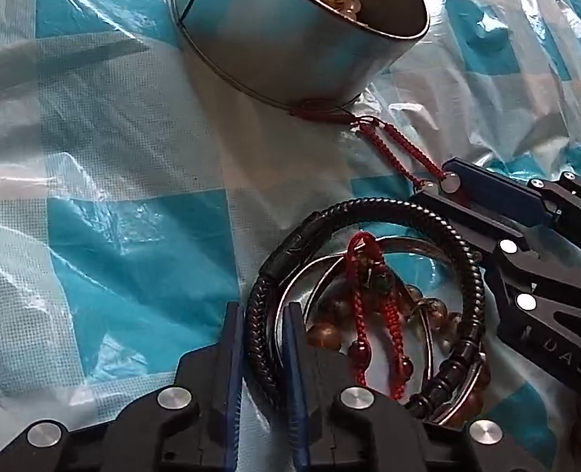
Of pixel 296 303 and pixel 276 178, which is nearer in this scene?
pixel 296 303

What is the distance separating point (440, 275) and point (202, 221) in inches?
3.78

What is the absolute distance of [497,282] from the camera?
5.30 inches

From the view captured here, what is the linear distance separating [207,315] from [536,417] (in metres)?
0.148

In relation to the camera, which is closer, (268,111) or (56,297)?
(56,297)

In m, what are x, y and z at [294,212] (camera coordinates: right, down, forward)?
(0.001, -0.008, 0.141)

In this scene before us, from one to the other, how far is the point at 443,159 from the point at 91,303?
16.8cm

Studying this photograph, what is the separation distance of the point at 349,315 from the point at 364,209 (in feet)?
0.113

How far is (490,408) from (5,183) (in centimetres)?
18.6

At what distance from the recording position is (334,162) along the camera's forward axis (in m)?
0.157

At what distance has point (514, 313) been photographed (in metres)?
0.120

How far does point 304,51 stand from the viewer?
0.132 metres

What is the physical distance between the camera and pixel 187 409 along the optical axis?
0.074m

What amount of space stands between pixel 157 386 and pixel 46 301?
0.107ft

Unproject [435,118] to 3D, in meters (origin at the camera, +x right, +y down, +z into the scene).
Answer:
(0.074, -0.058, 0.200)

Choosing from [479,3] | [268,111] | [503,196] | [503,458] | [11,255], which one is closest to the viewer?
[503,458]

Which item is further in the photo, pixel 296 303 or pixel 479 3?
pixel 479 3

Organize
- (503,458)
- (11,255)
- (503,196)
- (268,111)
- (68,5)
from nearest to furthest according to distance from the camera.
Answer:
(503,458) < (11,255) < (68,5) < (268,111) < (503,196)

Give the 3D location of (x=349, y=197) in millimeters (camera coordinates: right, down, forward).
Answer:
(22, -14, 153)

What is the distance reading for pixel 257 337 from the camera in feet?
0.369

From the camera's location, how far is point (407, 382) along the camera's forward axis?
131 millimetres

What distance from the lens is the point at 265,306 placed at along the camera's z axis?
0.393 feet

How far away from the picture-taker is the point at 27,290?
83mm
